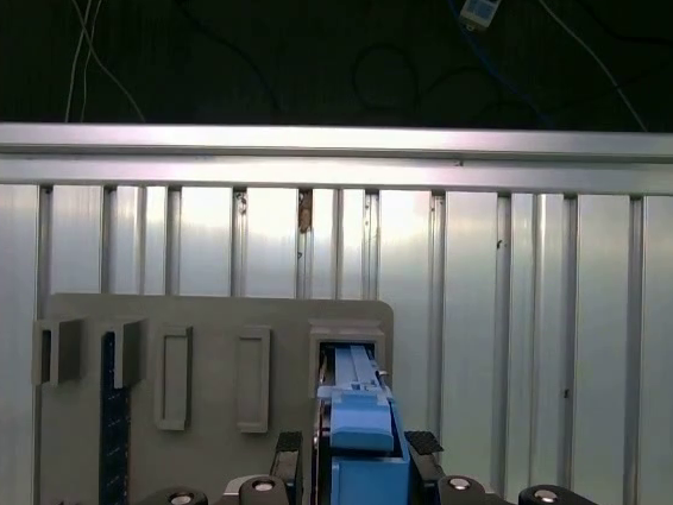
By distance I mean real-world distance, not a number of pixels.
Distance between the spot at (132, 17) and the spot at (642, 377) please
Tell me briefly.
Looks like 124.3cm.
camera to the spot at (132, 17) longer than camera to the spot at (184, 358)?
Yes
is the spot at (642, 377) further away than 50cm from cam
No
